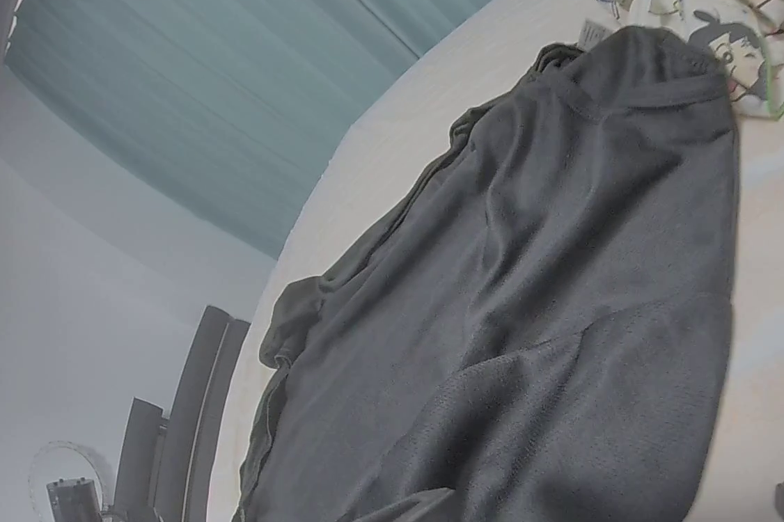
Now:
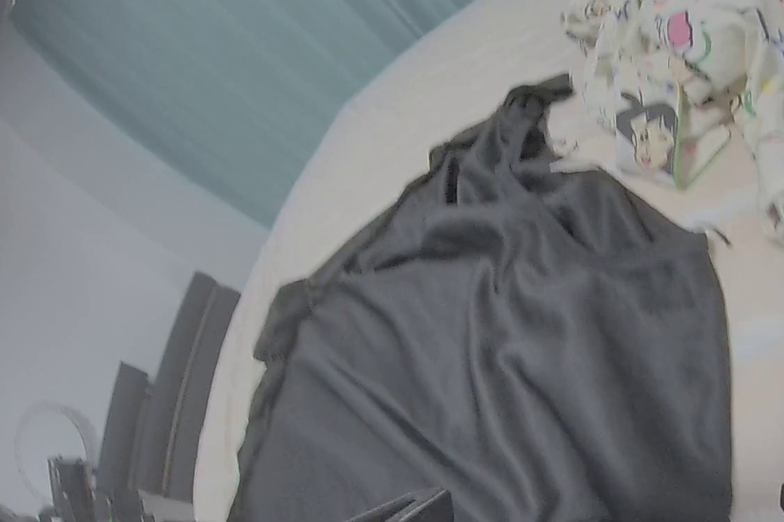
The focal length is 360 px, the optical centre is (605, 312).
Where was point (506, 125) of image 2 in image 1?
[539, 87]
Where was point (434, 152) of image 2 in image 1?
[456, 130]
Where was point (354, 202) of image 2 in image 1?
[366, 204]
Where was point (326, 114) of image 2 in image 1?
[332, 141]
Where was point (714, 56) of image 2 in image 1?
out of view
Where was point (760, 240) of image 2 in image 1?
out of view
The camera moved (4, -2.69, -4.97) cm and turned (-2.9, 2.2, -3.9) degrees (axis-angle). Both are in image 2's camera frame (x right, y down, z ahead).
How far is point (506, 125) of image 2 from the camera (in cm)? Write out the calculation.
In image 1: (539, 87)
Lens distortion: too large to triangulate
Depth ≈ 26.8 cm
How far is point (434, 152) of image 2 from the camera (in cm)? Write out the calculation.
In image 1: (456, 130)
Lens distortion: too large to triangulate
Depth ≈ 32.1 cm
